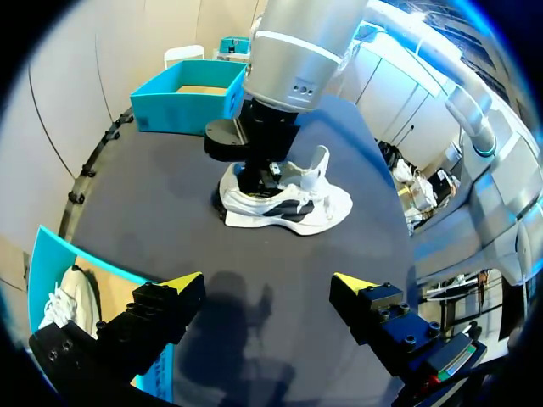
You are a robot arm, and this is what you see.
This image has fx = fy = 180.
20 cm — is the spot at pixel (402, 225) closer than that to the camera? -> Nope
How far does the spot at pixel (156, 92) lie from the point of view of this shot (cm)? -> About 44.0 cm
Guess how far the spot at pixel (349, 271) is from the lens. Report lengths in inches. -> About 14.3 in
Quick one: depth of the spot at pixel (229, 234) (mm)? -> About 349 mm
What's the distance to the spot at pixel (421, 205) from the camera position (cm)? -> About 174.1 cm
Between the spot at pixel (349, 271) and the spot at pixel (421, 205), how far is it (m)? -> About 2.287 m
